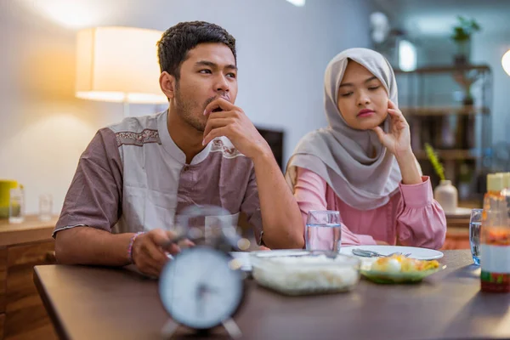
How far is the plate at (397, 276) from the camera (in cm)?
105.7
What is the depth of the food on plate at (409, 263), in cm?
106.6
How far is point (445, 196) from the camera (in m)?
3.695
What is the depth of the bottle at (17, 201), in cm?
229.3
